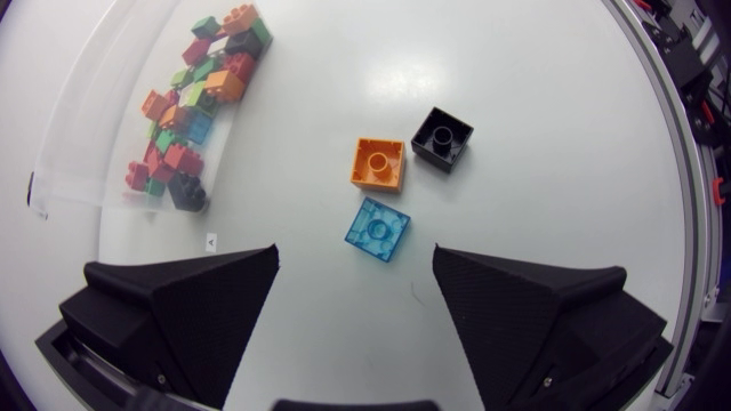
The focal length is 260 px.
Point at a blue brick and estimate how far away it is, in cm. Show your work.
Location: (377, 228)
Edges: (365, 253), (388, 207)
Size in pixels = sqrt((388 - 365)**2 + (253 - 207)**2) = 51 px
Real size ~ 3.3 cm
Distance from the camera = focal length * real size / size in pixels = 260 * 3.3 / 51 = 16.8 cm
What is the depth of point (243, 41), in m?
0.22
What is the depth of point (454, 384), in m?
0.14
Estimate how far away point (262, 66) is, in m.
0.26
